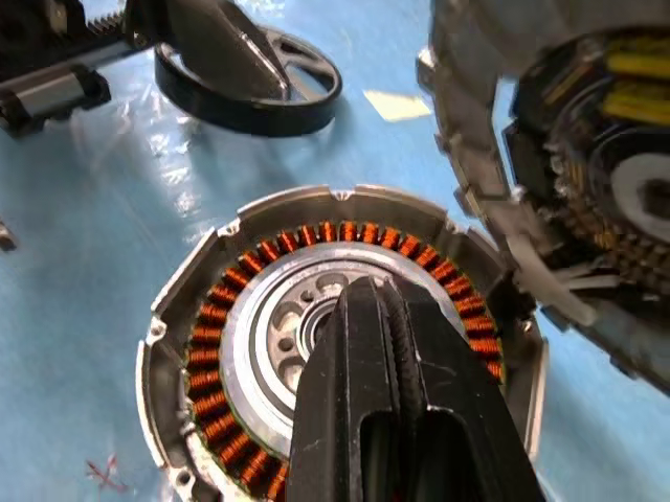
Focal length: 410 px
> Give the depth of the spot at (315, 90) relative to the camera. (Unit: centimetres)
It's 20.3 centimetres away.
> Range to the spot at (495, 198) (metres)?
That's 0.091 metres.
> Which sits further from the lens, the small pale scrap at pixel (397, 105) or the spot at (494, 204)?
I think the small pale scrap at pixel (397, 105).
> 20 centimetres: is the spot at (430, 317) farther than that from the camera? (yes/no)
no
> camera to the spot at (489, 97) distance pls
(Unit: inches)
It's about 2.9 inches away.
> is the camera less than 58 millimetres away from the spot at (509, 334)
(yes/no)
no
